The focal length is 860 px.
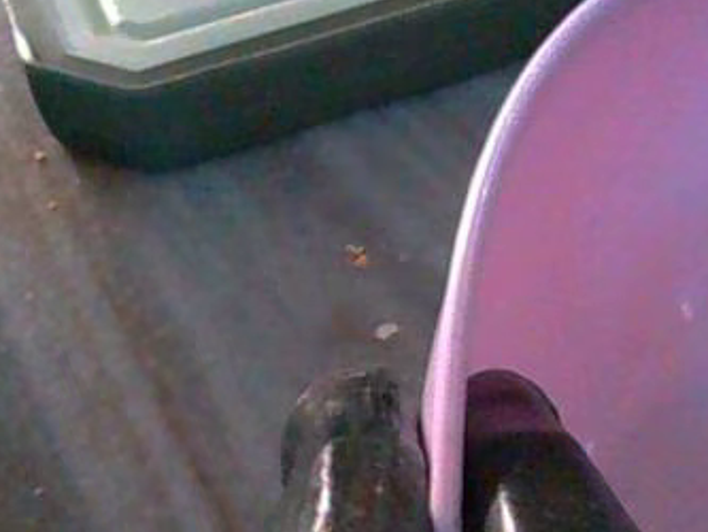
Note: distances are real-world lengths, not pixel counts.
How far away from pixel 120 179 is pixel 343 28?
2.36 inches

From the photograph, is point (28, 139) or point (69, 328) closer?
point (69, 328)

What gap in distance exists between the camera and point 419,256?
0.180 m

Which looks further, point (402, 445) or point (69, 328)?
point (69, 328)

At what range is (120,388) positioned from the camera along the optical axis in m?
0.163

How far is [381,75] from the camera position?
20.0 centimetres

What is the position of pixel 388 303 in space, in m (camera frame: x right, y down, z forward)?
(0.007, 0.008, 0.173)

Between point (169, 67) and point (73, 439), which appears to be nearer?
point (73, 439)

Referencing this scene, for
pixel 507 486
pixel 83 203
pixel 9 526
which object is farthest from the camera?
pixel 83 203

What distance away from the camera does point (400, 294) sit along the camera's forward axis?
174 mm

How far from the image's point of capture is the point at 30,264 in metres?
0.182

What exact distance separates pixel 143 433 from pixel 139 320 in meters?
0.026

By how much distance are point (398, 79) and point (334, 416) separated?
0.453 feet

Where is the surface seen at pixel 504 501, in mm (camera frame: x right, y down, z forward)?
(12, 19, 67)

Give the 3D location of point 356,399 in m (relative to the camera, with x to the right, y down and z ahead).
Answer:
(0.000, 0.012, 0.079)

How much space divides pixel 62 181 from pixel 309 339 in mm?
73

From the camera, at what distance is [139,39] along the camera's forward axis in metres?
0.193

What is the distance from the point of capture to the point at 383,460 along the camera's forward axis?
7.0cm

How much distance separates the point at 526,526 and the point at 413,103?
0.155 metres

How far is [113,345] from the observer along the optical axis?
0.555ft

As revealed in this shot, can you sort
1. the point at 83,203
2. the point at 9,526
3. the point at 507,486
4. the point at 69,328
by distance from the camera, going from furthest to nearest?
the point at 83,203, the point at 69,328, the point at 9,526, the point at 507,486

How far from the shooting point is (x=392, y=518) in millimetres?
65

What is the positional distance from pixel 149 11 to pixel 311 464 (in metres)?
0.153
